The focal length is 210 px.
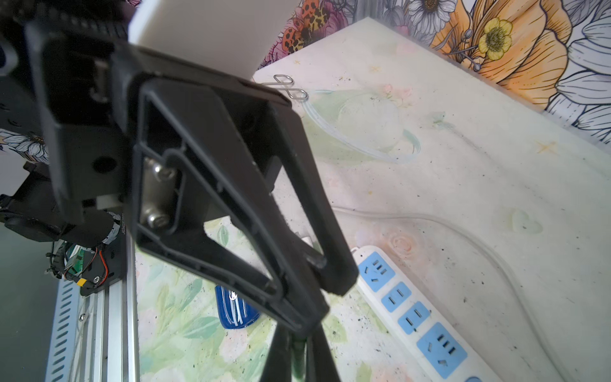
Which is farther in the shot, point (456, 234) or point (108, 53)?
point (456, 234)

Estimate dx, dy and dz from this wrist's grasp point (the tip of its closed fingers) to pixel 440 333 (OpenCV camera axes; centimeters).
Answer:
(14.6, 7.9, 12.7)

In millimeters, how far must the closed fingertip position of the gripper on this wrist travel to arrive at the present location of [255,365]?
221

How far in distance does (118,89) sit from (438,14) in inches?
25.82

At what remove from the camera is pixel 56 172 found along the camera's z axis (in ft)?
0.23

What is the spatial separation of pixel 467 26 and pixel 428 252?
45.4 centimetres

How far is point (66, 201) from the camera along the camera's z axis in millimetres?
77

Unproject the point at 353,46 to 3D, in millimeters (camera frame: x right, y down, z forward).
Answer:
(138, -371, 554)

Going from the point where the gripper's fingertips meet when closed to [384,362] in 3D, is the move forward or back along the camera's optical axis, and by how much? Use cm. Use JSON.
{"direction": "forward", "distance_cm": 14.6}

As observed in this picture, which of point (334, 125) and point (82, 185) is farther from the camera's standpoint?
point (334, 125)

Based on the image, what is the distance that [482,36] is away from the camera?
0.42 metres

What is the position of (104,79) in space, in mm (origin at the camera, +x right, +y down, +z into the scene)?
(-59, -34, 64)

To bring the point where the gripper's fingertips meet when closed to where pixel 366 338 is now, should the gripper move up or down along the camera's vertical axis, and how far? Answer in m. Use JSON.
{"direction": "down", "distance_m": 0.103}

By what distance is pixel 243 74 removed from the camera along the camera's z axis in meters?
0.10

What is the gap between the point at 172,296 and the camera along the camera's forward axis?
1.054ft

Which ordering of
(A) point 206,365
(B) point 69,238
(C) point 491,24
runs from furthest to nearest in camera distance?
1. (C) point 491,24
2. (B) point 69,238
3. (A) point 206,365

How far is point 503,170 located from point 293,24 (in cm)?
58.0

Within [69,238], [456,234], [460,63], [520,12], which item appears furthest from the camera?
[460,63]

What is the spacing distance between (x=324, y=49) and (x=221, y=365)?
2.171 ft

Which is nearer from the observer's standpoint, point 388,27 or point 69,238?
point 69,238

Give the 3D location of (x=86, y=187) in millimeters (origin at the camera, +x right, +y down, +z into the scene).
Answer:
(-76, -4, 76)

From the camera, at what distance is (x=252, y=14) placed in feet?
0.27

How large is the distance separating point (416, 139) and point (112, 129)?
16.44 inches

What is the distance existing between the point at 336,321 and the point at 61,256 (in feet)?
1.61

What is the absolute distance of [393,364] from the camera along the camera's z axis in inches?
9.43

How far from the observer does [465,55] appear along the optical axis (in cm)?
46.1

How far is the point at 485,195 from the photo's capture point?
311 mm
